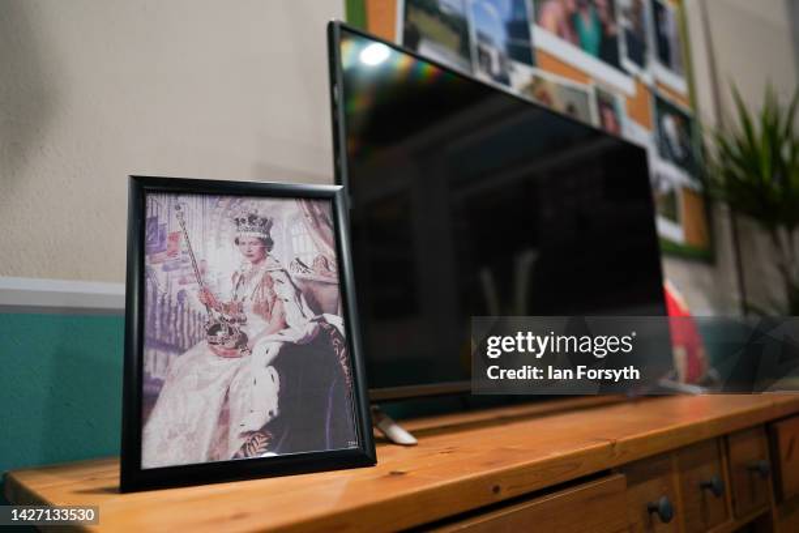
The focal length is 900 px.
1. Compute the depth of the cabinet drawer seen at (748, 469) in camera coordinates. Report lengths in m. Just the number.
1.40
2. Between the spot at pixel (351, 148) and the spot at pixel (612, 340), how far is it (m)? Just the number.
0.66
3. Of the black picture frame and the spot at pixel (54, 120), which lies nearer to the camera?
black picture frame
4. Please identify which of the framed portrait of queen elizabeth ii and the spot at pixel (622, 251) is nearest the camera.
framed portrait of queen elizabeth ii
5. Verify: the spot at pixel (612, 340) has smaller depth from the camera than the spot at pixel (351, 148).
no
